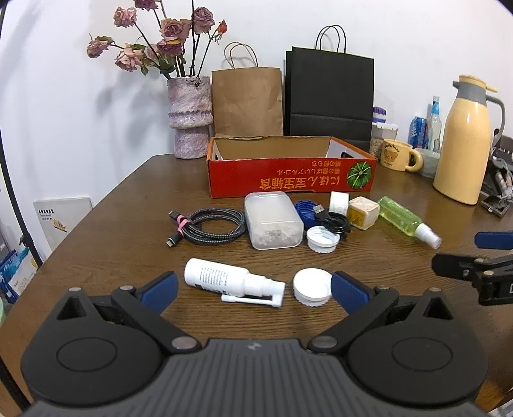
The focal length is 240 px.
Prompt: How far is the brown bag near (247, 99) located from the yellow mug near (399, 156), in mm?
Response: 465 millimeters

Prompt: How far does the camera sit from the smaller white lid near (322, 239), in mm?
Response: 280 millimeters

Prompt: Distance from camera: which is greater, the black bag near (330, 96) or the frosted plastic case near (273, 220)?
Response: The black bag

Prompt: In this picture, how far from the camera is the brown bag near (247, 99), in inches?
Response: 24.8 inches

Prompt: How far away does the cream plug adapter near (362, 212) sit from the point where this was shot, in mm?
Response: 314 millimeters

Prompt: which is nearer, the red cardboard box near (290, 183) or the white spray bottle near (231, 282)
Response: The white spray bottle

